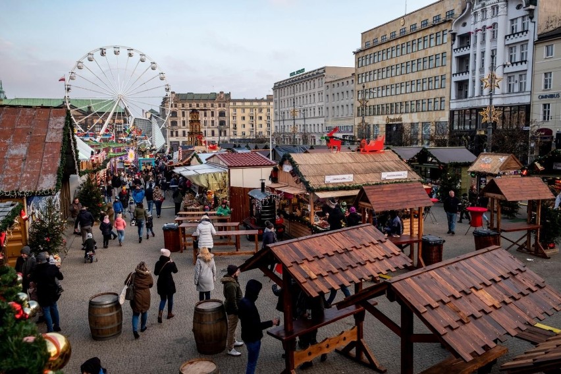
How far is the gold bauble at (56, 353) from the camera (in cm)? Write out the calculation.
Opposite edges: (56, 332), (56, 371)
True span ≈ 35.3 cm
Apparent span = 371 − 332 = 39 px
Focal length ≈ 460 px
Depth = focal length × true span / apparent span = 460 × 35.3 / 39 = 416.4 cm
